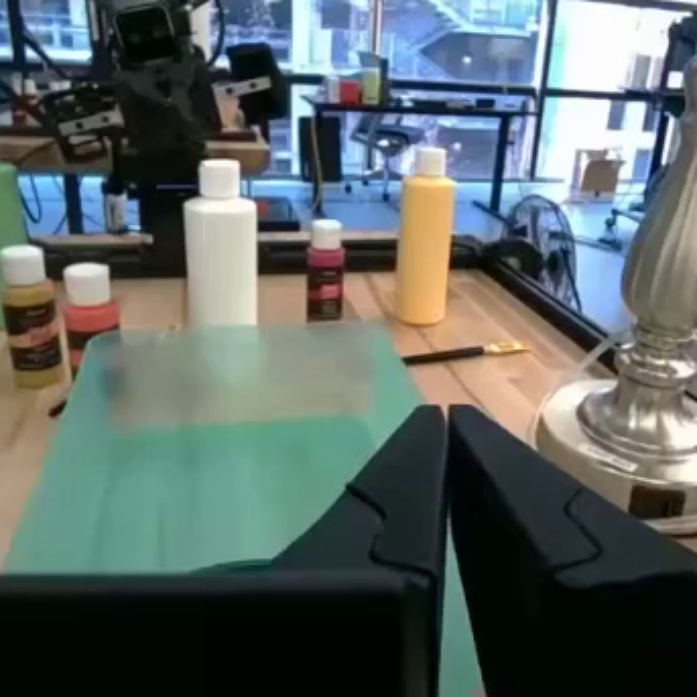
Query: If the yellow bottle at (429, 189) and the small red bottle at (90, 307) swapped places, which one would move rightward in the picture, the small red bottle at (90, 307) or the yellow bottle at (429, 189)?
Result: The small red bottle
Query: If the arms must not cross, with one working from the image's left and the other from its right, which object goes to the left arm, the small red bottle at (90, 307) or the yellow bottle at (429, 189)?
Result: The small red bottle
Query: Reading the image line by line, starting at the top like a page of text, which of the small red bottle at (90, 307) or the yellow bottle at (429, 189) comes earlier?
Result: The yellow bottle
